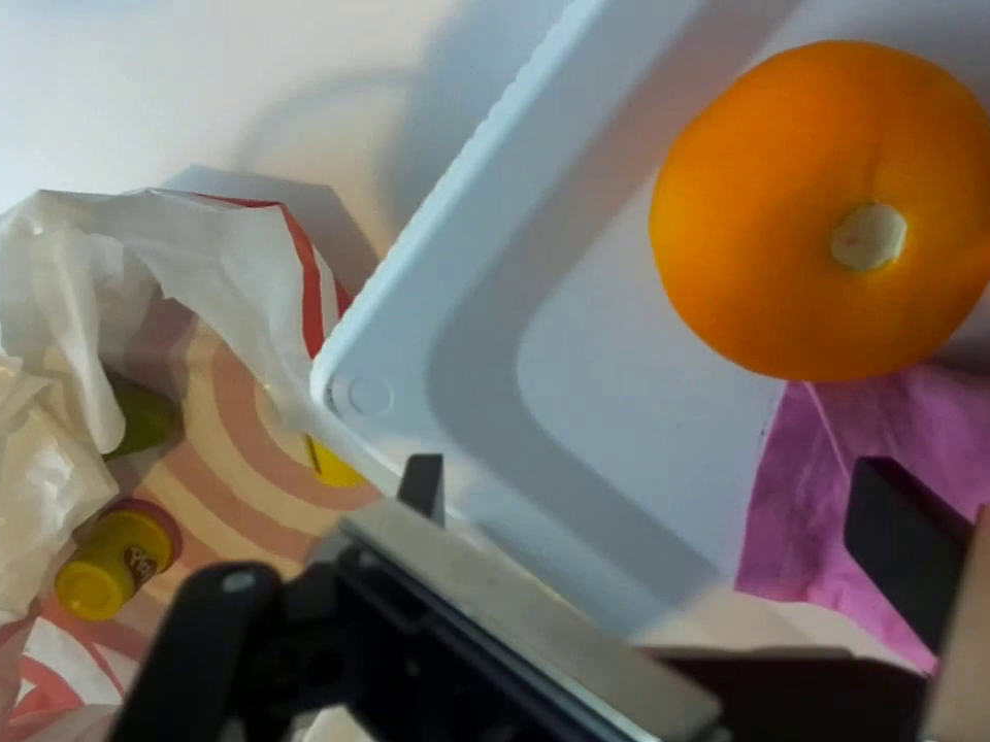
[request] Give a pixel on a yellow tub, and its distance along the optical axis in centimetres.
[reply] (117,561), 41.3 cm
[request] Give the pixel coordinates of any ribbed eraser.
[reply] ribbed eraser not found
